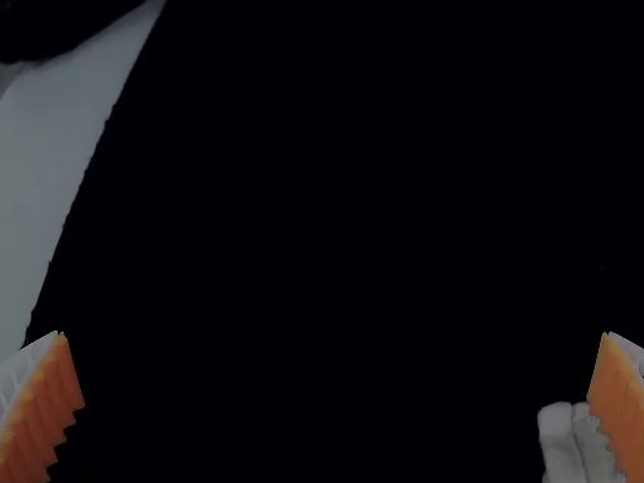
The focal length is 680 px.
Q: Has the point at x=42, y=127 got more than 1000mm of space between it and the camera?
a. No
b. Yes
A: a
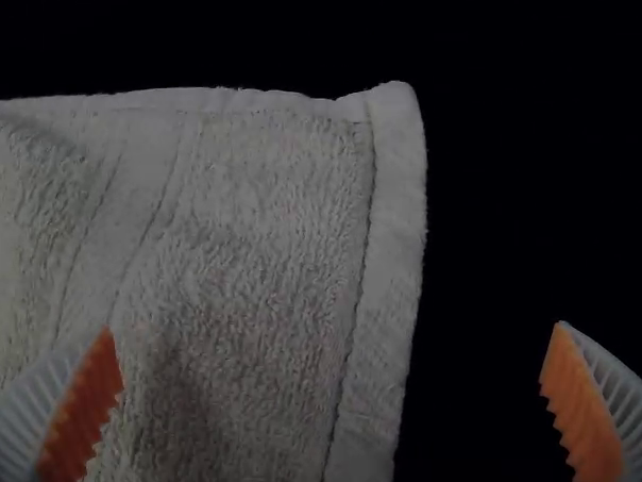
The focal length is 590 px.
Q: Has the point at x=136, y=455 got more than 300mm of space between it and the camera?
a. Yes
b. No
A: b
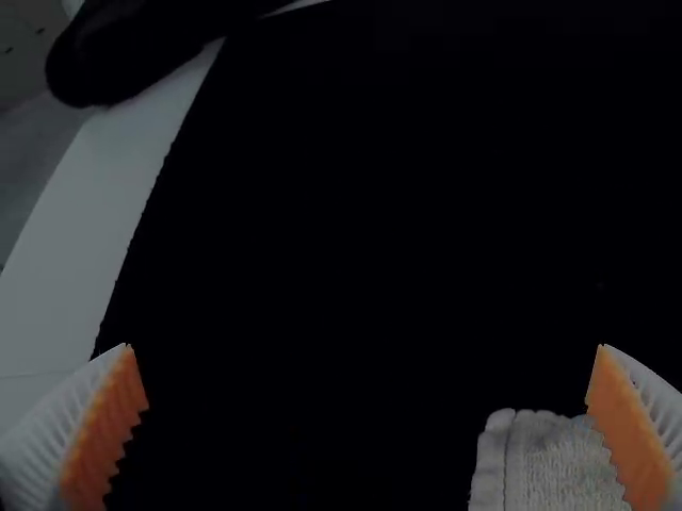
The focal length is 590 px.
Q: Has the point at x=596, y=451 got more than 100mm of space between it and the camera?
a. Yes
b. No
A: a
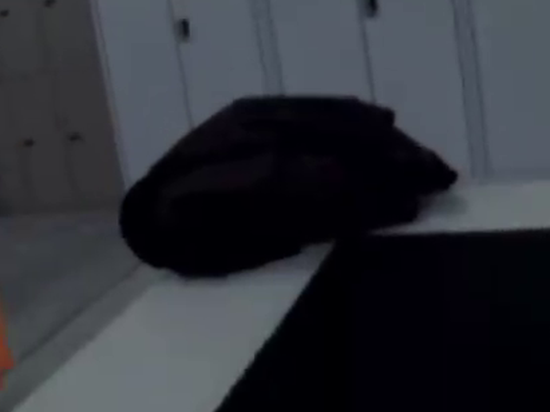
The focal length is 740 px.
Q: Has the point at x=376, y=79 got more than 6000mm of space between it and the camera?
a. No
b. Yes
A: a
